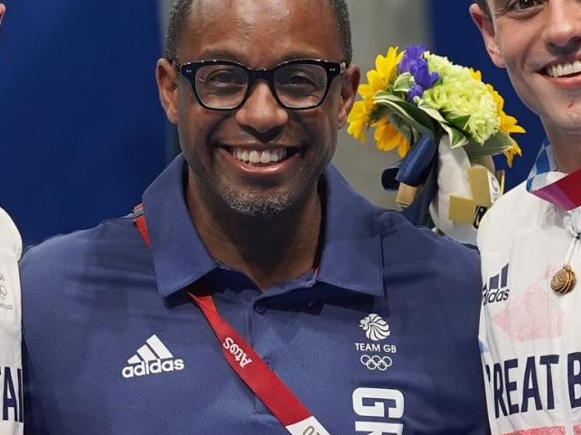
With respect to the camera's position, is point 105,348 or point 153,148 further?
point 153,148

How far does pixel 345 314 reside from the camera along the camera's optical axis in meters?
3.39

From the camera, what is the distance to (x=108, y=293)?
340cm

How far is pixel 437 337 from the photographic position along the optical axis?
3406mm

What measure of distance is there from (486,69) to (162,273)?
3.83m

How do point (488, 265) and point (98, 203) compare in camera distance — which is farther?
point (98, 203)

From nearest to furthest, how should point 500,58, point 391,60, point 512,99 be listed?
point 500,58 → point 391,60 → point 512,99

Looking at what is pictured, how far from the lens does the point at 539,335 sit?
10.2 feet

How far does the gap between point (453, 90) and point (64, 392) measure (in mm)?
1362

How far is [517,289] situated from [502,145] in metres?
0.89

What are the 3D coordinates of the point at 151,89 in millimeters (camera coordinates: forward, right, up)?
(7402, -710, 653)

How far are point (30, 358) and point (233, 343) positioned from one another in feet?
1.57

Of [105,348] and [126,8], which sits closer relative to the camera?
[105,348]

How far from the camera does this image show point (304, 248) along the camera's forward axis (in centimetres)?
349

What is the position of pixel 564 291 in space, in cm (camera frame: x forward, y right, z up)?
(307, 58, -15)

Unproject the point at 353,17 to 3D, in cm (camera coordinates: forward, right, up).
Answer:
(695, 30, 96)

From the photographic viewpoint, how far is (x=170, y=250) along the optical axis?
3.40m

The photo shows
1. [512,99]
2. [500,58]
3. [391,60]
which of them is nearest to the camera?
[500,58]

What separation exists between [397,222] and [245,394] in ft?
2.09

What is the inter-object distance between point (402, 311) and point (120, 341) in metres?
0.66

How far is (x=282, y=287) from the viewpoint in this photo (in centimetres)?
338

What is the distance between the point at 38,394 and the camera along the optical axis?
3332 millimetres

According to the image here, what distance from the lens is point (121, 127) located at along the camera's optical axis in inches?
291
